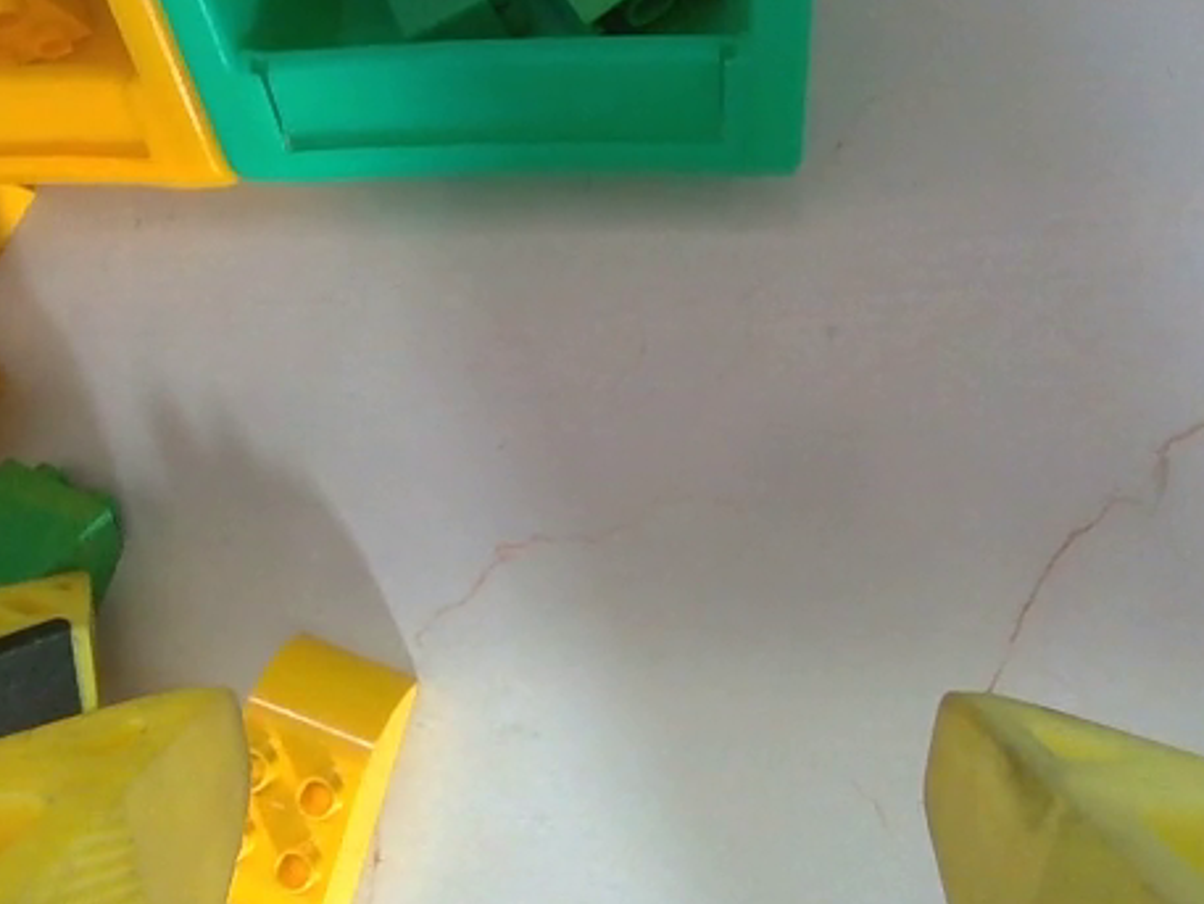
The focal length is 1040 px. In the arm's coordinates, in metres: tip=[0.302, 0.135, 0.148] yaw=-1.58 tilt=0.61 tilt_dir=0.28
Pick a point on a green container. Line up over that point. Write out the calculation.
Green container: pixel (501, 109)
Going straight down, the gripper lands at: (708, 595)
Offset right in the image ≈ -0.037 m
Offset up in the image ≈ 0.097 m
Image right, in the arm's axes = (cos(yaw), sin(yaw)) = (cos(-1.58), sin(-1.58)) = (-0.009, -1.000)
Image up, in the arm's axes = (-sin(yaw), cos(yaw)) = (1.000, -0.009)
Move = offset right × image right + offset up × image up = -0.037 × (-0.009, -1.000) + 0.097 × (1.000, -0.009) = (0.097, 0.036) m
Target = tip + move = (0.302, 0.135) + (0.097, 0.036) = (0.399, 0.171) m
Distance to move = √(0.097² + 0.036²) = 0.103 m
Lined up already (within 0.02 m)? 0.103 ≥ 0.02, so no
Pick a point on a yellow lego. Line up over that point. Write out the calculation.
Yellow lego: pixel (322, 781)
Going straight down, the gripper lands at: (708, 595)
Offset right in the image ≈ -0.079 m
Offset up in the image ≈ -0.038 m
Image right, in the arm's axes = (cos(yaw), sin(yaw)) = (cos(-1.58), sin(-1.58)) = (-0.009, -1.000)
Image up, in the arm's axes = (-sin(yaw), cos(yaw)) = (1.000, -0.009)
Move = offset right × image right + offset up × image up = -0.079 × (-0.009, -1.000) + (-0.038) × (1.000, -0.009) = (-0.037, 0.079) m
Target = tip + move = (0.302, 0.135) + (-0.037, 0.079) = (0.265, 0.214) m
Distance to move = √((-0.037)² + 0.079²) = 0.087 m
Lined up already (within 0.02 m)? 0.087 ≥ 0.02, so no
